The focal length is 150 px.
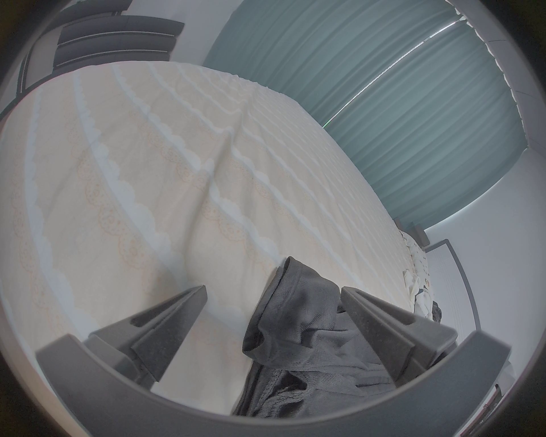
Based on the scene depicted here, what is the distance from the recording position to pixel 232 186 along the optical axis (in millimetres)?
158

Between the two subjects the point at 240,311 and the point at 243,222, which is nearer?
the point at 240,311

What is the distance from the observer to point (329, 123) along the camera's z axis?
120.8cm

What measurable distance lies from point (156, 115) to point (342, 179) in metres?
0.53

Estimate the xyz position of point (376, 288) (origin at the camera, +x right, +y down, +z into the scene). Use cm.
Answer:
(23.7, 15.8, 27.3)

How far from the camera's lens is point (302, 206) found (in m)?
0.23

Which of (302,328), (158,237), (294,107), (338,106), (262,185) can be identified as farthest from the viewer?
(338,106)

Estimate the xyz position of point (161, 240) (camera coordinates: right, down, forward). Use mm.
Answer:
(-77, 15, 88)

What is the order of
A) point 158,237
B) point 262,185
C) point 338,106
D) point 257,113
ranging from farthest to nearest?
point 338,106 > point 257,113 > point 262,185 > point 158,237

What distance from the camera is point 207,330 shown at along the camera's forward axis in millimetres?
81

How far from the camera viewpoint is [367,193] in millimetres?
757

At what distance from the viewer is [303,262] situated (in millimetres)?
171

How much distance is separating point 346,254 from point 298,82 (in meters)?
1.59

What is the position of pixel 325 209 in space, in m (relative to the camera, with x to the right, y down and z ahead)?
(0.102, -0.018, 0.274)

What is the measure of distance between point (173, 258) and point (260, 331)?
0.09 meters

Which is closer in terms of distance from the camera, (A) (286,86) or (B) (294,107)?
(B) (294,107)

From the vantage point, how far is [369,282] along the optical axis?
0.26 meters

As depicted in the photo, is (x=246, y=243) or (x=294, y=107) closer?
(x=246, y=243)

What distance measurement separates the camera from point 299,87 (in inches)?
43.48

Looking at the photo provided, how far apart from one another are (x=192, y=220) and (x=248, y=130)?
211 millimetres

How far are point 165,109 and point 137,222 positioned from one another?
0.570ft

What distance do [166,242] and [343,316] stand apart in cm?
19.9

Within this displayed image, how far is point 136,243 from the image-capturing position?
3.01 inches
